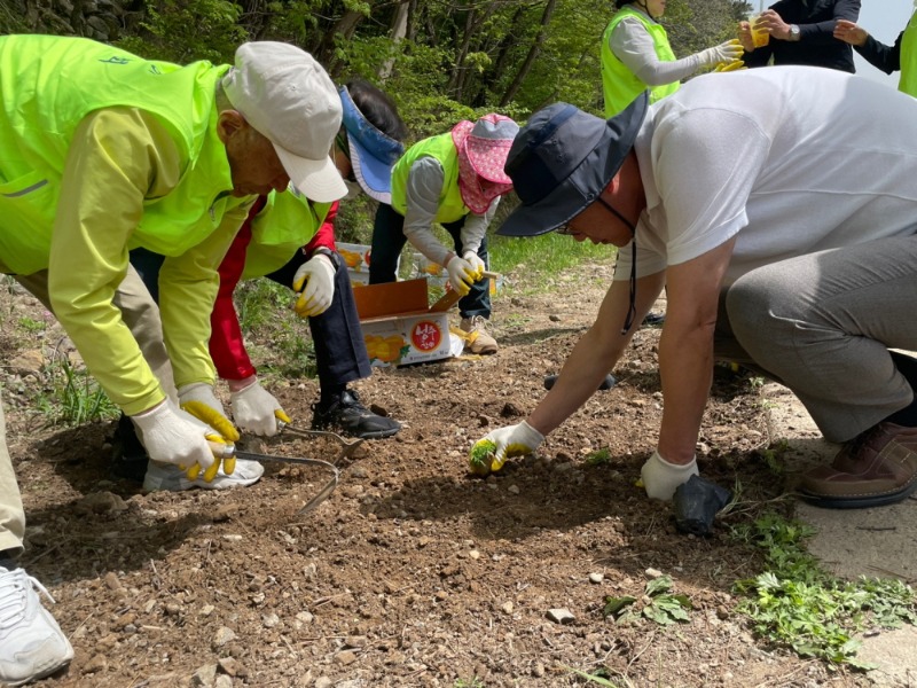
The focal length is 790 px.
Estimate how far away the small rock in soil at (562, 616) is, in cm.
177.0
